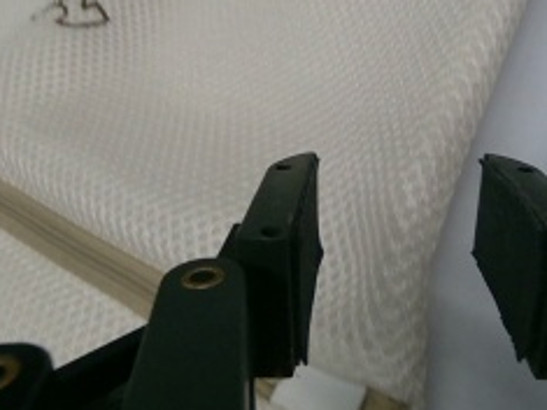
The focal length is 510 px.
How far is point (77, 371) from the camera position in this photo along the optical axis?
0.235 feet

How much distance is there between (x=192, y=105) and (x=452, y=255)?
12.2cm

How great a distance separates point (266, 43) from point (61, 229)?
109 mm

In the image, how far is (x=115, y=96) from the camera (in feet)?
0.78

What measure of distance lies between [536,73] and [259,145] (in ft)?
0.35

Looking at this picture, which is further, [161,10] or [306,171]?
[161,10]

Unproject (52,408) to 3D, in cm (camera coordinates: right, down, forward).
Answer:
(-2.6, 2.4, 6.6)

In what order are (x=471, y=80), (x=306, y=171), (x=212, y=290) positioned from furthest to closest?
(x=471, y=80) > (x=306, y=171) > (x=212, y=290)

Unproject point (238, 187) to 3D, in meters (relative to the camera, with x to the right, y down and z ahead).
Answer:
(-0.011, -0.006, 0.182)

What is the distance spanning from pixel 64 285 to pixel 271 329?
0.446ft

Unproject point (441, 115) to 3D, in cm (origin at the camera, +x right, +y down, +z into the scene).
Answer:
(5.5, -2.9, 15.9)

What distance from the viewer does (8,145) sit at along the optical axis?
228 millimetres

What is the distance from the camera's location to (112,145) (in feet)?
0.71

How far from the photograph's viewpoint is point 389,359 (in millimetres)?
126

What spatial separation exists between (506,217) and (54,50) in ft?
0.77

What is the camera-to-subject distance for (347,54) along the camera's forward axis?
0.645 feet

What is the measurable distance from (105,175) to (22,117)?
0.07 metres

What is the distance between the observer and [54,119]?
0.767ft

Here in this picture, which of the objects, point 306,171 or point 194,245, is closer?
point 306,171

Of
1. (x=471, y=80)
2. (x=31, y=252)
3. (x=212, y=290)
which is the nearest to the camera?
(x=212, y=290)

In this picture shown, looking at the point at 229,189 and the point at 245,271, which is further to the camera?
the point at 229,189

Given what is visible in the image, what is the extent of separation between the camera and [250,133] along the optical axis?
0.20m

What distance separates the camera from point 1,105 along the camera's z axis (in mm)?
243
